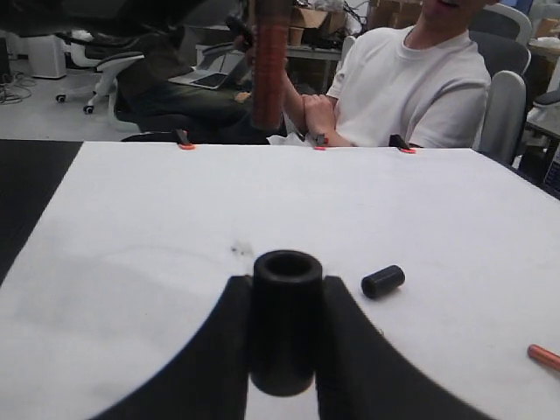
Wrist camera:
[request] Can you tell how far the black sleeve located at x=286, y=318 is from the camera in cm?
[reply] ~10.4 cm.
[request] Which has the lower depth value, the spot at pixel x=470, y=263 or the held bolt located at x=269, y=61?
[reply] The held bolt located at x=269, y=61.
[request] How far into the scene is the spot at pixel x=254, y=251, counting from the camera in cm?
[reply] ~37.1 cm.
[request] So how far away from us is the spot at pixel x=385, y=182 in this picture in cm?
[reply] ~53.4 cm.
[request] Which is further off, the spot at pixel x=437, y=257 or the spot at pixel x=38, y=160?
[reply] The spot at pixel x=38, y=160.
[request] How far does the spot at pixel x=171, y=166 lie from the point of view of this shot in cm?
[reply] ~51.9 cm.
